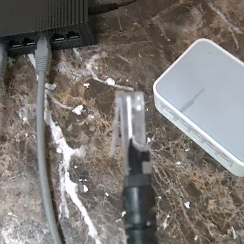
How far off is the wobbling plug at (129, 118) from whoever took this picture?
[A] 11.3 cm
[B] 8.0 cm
[B]
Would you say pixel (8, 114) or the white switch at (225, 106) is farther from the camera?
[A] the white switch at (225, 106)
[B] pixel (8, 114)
[B]
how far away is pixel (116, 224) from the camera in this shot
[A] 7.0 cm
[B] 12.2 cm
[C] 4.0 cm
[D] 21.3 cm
[D]
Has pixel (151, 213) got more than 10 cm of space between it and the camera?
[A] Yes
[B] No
[B]
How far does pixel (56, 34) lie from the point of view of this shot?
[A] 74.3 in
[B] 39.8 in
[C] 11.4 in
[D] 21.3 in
[C]
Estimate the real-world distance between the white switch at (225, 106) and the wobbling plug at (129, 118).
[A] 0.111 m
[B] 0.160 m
[B]
